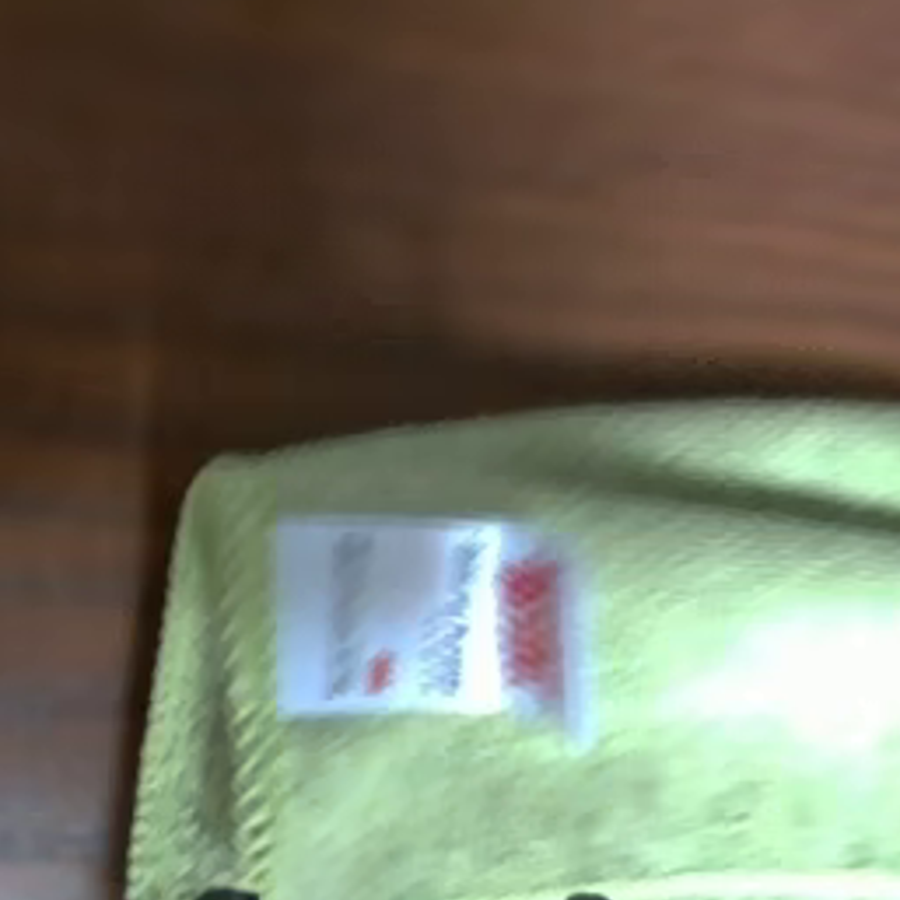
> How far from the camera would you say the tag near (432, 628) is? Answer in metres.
Roughly 0.148 m.
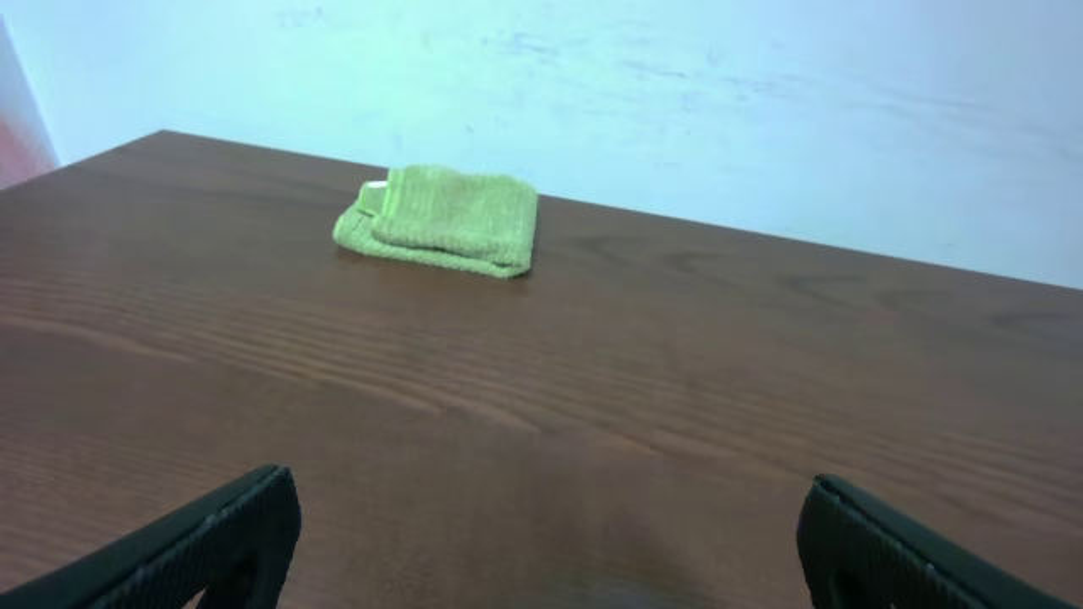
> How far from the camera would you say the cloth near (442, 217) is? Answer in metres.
Roughly 0.483 m.
